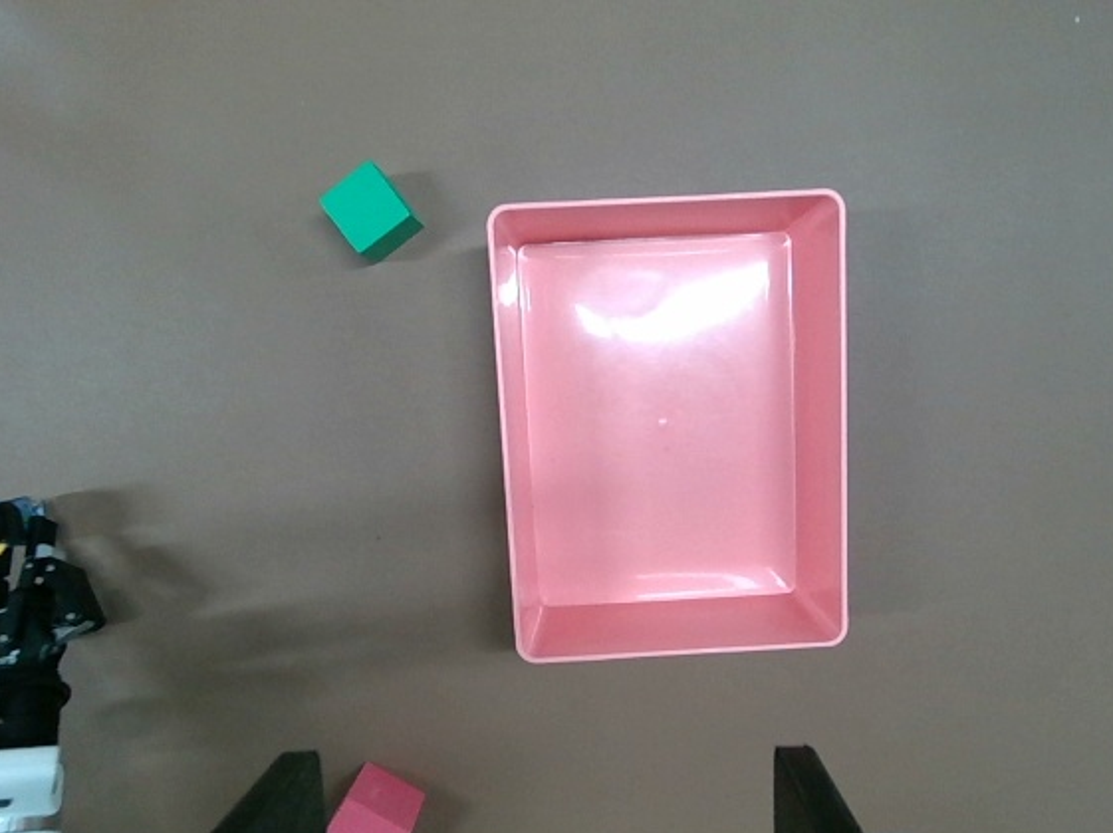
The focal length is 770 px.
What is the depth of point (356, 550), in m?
0.645
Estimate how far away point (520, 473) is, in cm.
60.0
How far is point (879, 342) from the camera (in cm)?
62.3
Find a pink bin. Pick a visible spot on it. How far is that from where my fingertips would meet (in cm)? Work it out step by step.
Where the fingertips would meet: pixel (549, 758), depth ≈ 16.4 cm
Pink bin: pixel (671, 328), depth ≈ 61.9 cm
Ahead = object depth - fingertip depth = 61.9 - 16.4 = 45.5 cm
Right of the fingertips ≈ 6.9 cm
Down from the fingertips ≈ -18.1 cm
Straight-line distance = √(ahead² + right² + down²) = √(45.5² + 6.9² + (-18.1)²) = 49.5 cm
